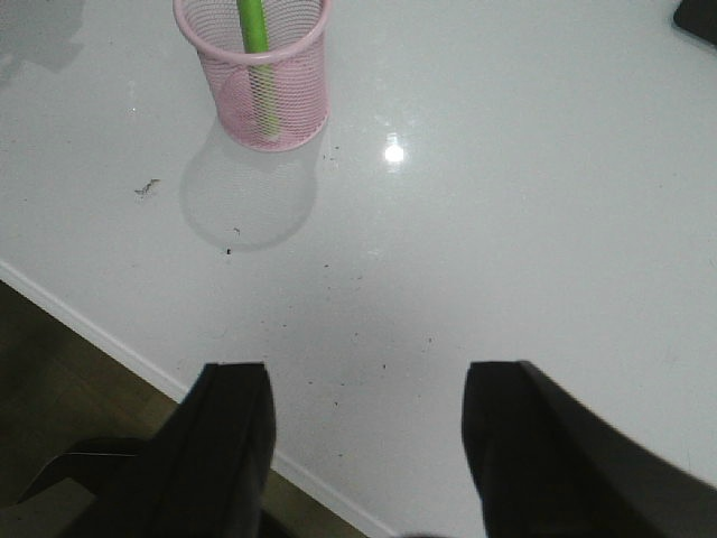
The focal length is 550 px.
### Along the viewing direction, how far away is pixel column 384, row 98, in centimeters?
Its depth is about 41.3cm.

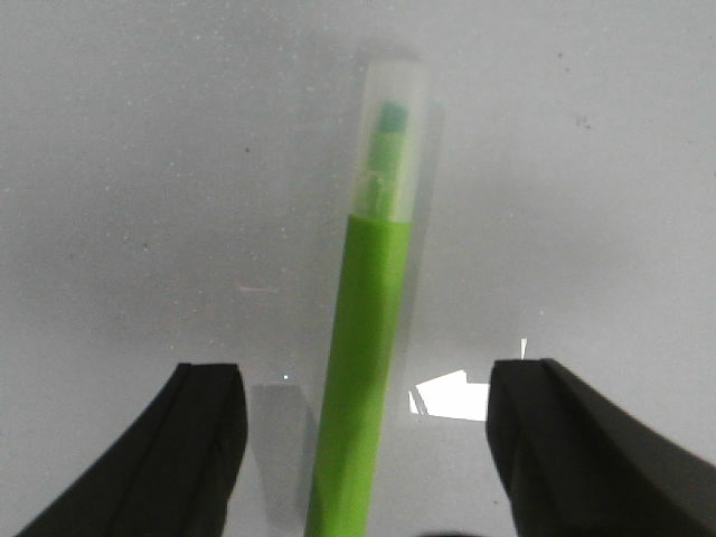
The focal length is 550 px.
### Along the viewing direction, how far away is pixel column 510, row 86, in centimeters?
Its depth is about 13.0cm.

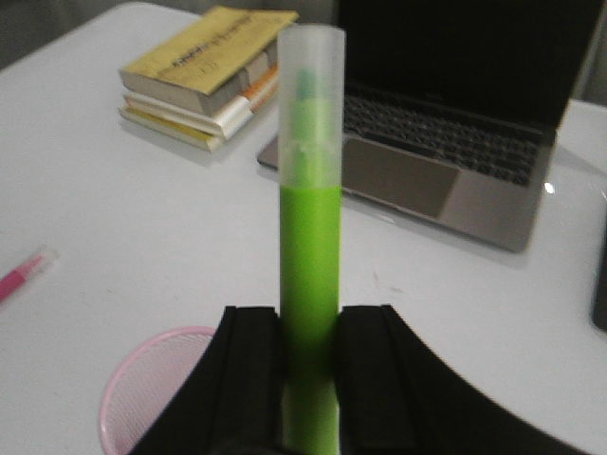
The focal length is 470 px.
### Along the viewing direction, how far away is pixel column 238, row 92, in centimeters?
Its depth is about 59.1cm.

